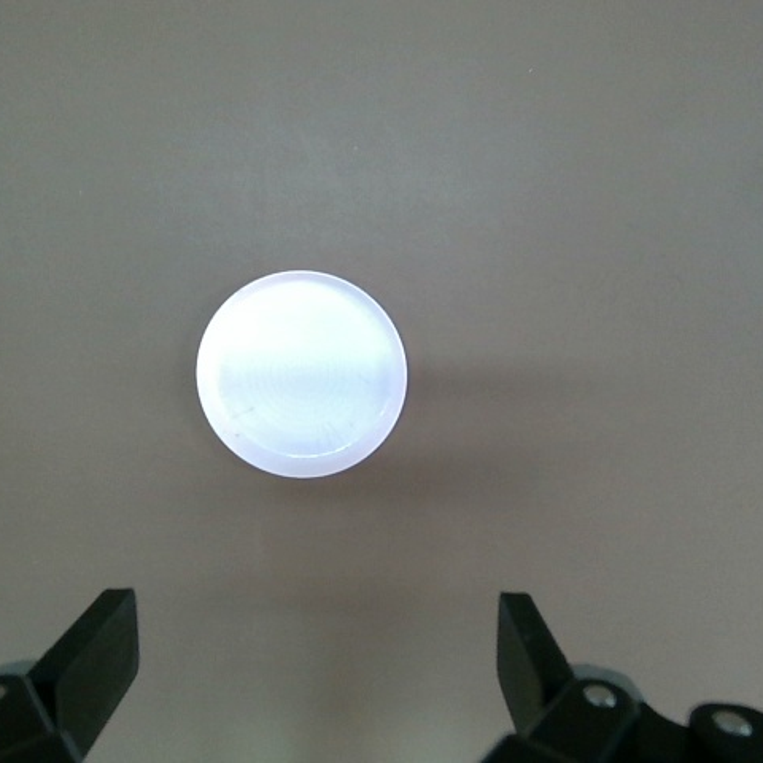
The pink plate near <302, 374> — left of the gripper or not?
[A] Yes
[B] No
[A]
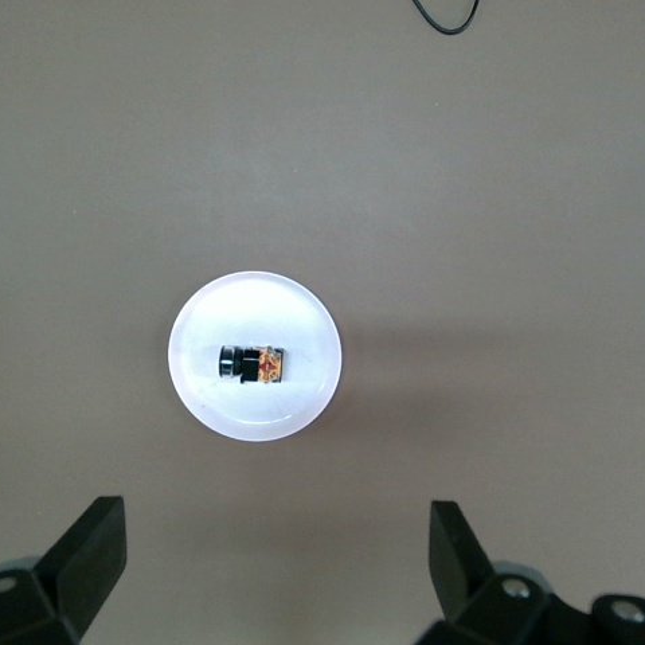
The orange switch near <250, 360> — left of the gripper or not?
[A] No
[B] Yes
[B]
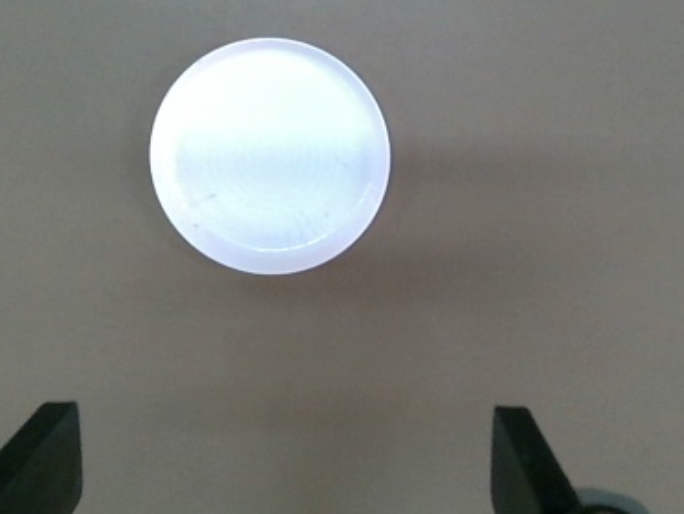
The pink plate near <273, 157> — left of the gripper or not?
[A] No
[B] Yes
[B]
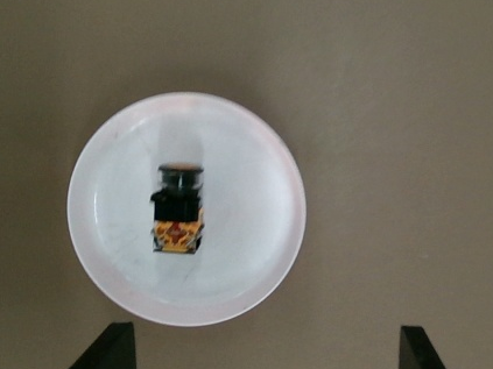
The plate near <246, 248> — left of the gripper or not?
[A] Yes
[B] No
[A]
